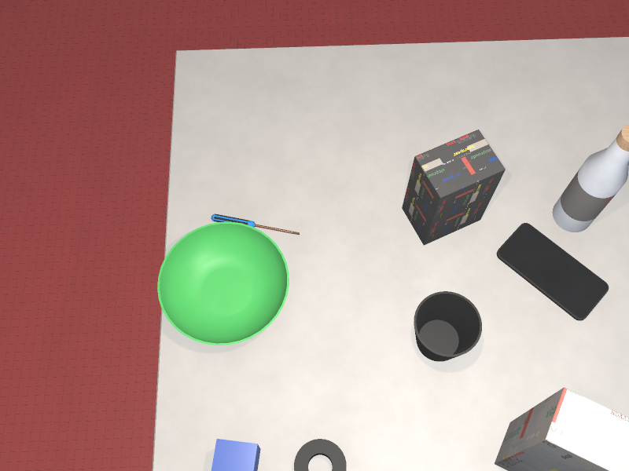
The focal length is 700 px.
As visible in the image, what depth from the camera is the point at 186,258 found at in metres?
1.031

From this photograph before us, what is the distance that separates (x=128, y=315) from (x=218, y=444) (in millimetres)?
1160

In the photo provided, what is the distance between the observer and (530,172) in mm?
1111

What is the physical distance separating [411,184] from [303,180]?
0.622 feet

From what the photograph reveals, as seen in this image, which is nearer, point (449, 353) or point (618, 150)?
point (618, 150)

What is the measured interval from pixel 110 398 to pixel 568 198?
4.452ft

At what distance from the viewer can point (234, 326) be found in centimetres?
100.0

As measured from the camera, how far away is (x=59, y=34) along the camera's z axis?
238.7 cm

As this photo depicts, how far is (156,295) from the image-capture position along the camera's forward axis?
200.2 cm

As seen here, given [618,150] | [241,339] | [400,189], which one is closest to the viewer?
[618,150]

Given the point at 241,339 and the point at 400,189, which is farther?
the point at 400,189

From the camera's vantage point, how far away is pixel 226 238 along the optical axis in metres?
1.041

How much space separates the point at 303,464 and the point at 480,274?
1.239ft

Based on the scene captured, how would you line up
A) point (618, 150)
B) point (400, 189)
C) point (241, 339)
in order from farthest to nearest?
point (400, 189) → point (241, 339) → point (618, 150)

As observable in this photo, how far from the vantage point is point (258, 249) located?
103.6 cm

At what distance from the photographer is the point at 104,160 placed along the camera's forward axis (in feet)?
7.167

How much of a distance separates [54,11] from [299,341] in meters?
1.919

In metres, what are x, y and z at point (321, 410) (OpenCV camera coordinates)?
(0.010, 0.240, 0.960)

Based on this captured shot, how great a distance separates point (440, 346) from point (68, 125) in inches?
65.29

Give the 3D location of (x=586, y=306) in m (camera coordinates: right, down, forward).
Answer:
(0.392, 0.103, 1.011)

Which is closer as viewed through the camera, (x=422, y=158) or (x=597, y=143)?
(x=422, y=158)

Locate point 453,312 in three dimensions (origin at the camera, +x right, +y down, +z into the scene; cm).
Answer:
(19.4, 10.8, 98.0)

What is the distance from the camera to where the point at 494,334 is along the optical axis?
3.290 feet
